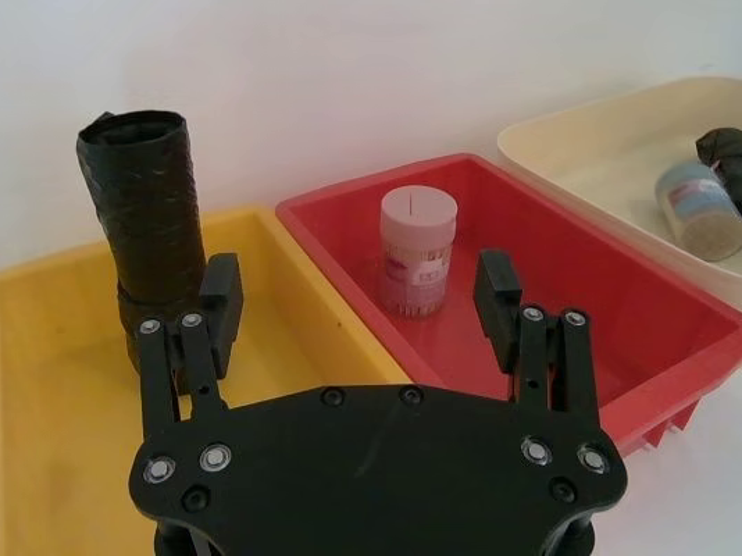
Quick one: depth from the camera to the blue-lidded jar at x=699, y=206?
472 mm

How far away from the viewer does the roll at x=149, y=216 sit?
258 mm

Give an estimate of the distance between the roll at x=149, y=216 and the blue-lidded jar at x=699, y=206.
457 mm

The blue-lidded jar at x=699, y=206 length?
102 mm

